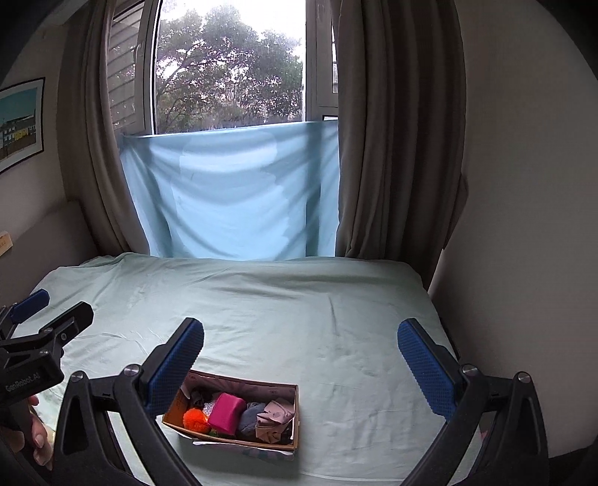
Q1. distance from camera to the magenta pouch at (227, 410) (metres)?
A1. 0.396 metres.

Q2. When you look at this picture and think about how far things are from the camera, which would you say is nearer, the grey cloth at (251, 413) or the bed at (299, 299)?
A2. The grey cloth.

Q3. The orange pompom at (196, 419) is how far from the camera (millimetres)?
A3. 379 millimetres.

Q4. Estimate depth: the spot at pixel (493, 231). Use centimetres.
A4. 57.4 centimetres.

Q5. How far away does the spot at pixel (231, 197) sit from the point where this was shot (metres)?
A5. 1.019 metres.

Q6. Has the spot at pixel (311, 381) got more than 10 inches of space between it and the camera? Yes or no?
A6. Yes.

